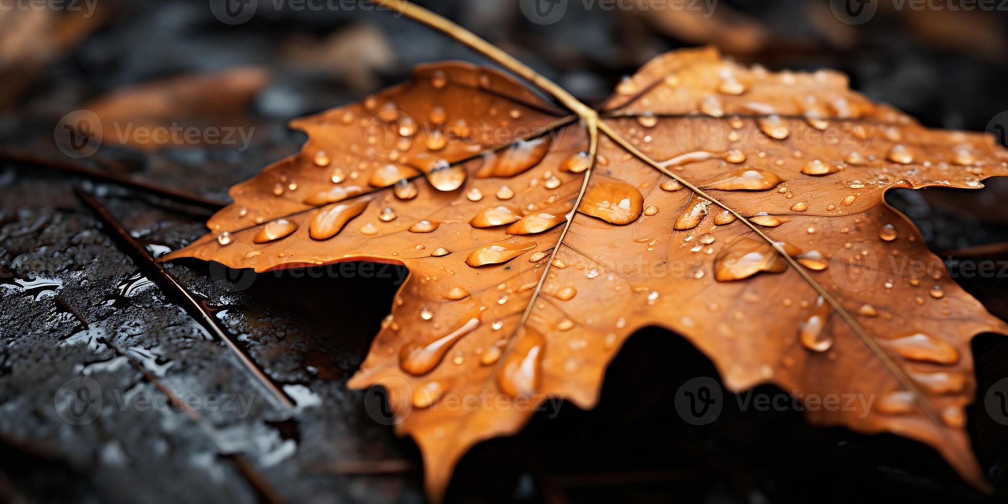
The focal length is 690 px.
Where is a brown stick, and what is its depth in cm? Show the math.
Position in the image: (177, 293)
Edge pixels: (75, 191), (290, 406)
Size in pixels = sqrt((290 - 75)^2 + (406 - 191)^2) = 304 px
Real size ≈ 4.3 cm
Distance = focal length * real size / size in pixels = 690 * 4.3 / 304 = 9.8 cm
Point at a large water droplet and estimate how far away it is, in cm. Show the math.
Position in the image: (743, 180)
Edge pixels: (700, 183), (780, 178)
Size in pixels = sqrt((780 - 700)^2 + (183 - 178)^2) = 80 px
Real size ≈ 1.1 cm
Distance = focal length * real size / size in pixels = 690 * 1.1 / 80 = 9.5 cm
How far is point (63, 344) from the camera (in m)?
0.088
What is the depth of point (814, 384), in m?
0.073
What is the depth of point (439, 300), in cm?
8.3
